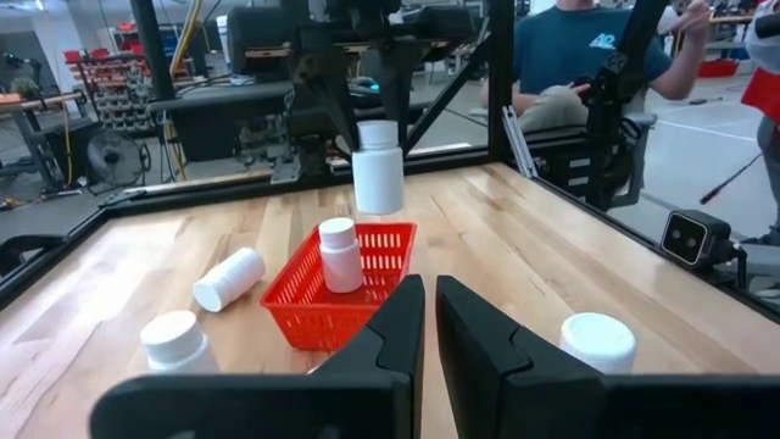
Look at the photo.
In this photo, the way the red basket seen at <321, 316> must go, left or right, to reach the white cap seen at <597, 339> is right.
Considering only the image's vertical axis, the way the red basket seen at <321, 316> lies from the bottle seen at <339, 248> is down.
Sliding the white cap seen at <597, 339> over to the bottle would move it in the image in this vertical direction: up.
